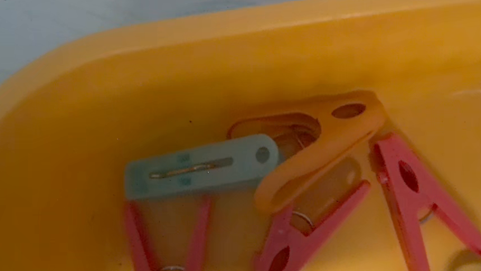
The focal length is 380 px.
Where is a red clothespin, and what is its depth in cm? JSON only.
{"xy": [287, 250], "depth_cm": 13.6}
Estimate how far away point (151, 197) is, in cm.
13.1
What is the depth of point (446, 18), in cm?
9.8
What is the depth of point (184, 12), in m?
0.149
